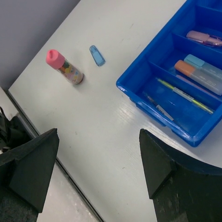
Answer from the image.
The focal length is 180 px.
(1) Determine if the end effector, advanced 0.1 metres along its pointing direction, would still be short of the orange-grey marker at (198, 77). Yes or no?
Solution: Yes
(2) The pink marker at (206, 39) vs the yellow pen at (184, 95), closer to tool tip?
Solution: yellow pen
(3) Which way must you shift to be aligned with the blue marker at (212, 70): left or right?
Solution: right
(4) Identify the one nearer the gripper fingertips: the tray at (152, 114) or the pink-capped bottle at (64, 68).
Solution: tray
